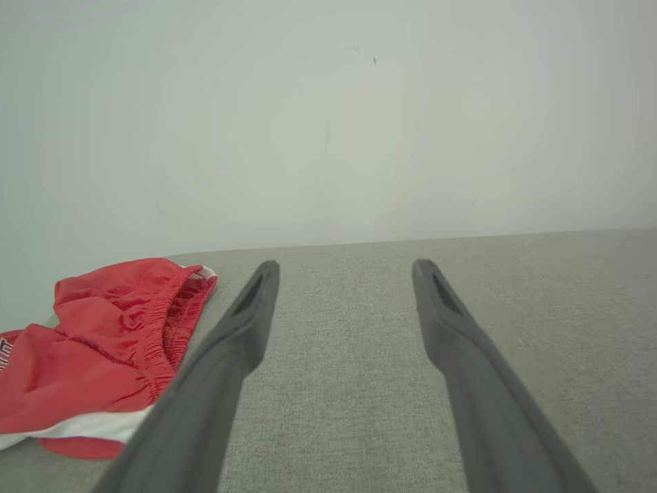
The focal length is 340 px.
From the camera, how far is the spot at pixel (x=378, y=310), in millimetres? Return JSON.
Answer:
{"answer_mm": 313}
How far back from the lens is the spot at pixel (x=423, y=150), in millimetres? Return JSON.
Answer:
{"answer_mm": 584}
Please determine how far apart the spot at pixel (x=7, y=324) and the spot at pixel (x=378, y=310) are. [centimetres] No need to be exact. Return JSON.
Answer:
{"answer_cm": 89}
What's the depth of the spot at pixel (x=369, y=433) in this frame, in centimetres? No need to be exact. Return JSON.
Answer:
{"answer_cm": 21}
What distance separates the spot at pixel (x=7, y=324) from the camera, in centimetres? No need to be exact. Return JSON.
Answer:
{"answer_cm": 75}
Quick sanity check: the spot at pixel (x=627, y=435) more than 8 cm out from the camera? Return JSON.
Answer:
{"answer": true}
